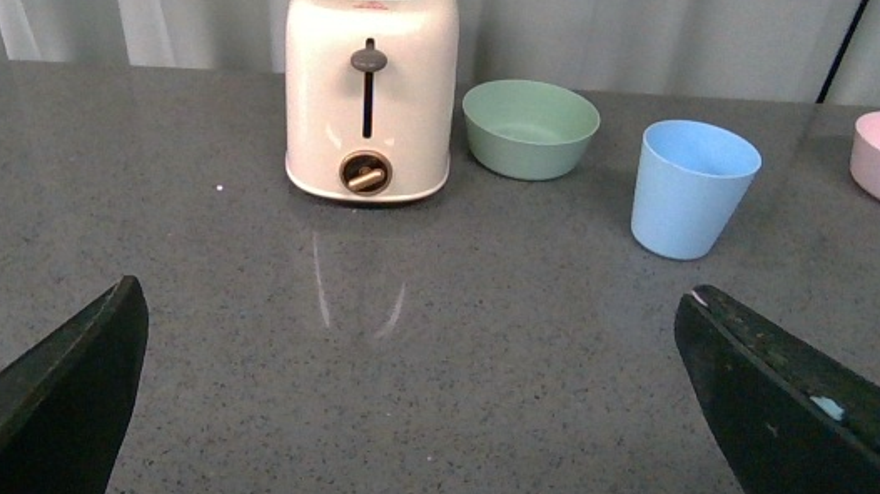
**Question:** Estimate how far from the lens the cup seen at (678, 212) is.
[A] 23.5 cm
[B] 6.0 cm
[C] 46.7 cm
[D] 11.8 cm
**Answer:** C

